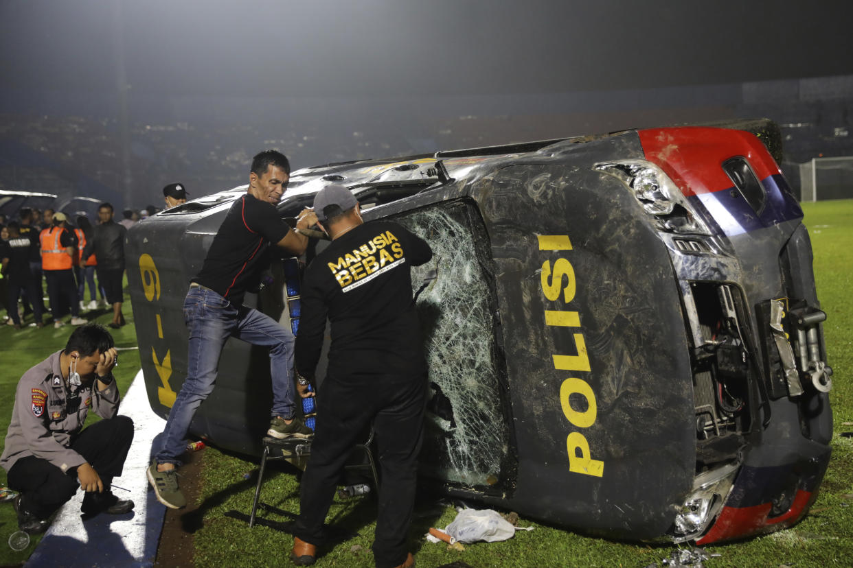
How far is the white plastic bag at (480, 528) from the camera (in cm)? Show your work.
Edge pixels: (445, 529), (515, 529)
True size: about 30.4 cm
Apparent size = 515 - 445 = 70 px
Focal length: about 750 px
Depth = focal length * true size / apparent size = 750 * 30.4 / 70 = 325.7 cm
